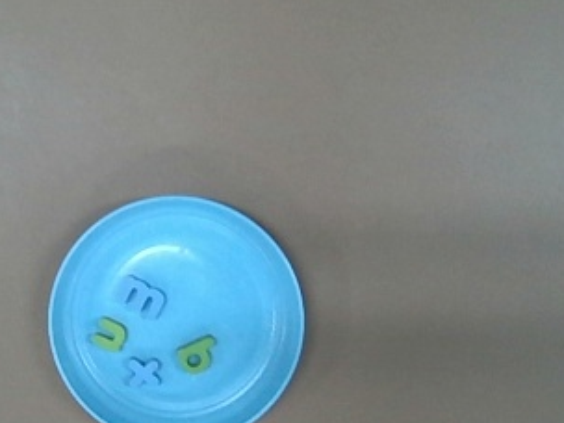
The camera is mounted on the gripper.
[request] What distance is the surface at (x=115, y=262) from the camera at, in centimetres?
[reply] Estimated at 56.7 centimeters.
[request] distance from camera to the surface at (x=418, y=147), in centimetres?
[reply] The surface at (x=418, y=147) sits about 59.8 centimeters away.
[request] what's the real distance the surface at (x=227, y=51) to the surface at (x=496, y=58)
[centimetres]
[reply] roughly 21.3 centimeters
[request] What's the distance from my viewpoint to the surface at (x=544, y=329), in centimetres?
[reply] The depth is 61.9 centimeters.
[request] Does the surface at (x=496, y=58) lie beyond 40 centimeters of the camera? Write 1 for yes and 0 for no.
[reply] 1
